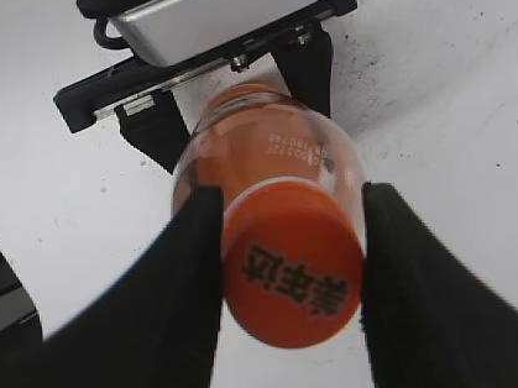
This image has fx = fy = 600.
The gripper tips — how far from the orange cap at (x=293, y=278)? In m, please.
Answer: 0.012 m
